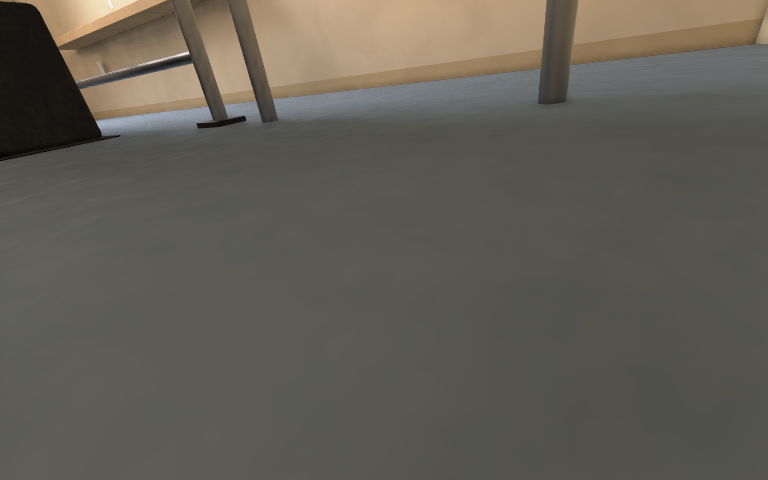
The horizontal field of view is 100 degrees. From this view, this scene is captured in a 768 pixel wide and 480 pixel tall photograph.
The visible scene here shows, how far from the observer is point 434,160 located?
385 mm

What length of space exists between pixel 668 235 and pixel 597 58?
1836mm

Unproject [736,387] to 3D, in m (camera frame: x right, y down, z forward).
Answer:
(0.112, 0.047, 0.103)

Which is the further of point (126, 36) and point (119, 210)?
point (126, 36)

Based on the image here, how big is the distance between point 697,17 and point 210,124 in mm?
1975

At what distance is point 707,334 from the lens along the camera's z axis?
122 mm

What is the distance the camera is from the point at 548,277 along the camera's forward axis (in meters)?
0.16

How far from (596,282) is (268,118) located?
1.07 metres

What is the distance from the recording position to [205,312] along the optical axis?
17.5 centimetres

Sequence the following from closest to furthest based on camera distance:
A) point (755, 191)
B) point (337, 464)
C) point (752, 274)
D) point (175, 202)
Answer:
1. point (337, 464)
2. point (752, 274)
3. point (755, 191)
4. point (175, 202)

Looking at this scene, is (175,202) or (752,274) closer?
(752,274)

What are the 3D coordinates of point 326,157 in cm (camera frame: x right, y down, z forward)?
(-8.4, -12.0, 47.4)

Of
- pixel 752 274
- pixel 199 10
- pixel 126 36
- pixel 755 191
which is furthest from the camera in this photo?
pixel 126 36

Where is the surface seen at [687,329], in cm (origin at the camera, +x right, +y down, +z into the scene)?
(11.7, 3.4, 12.5)

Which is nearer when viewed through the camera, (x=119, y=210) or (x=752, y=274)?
(x=752, y=274)

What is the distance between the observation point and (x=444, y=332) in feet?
0.46

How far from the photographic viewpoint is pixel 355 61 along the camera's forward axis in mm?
2155

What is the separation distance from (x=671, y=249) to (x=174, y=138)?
1158 millimetres

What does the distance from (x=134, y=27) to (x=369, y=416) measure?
169.57 inches

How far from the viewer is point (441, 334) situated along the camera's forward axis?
13.9 centimetres

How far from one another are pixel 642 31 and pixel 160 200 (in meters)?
1.97

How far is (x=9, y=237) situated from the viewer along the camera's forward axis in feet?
1.09

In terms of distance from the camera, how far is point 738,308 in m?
0.13
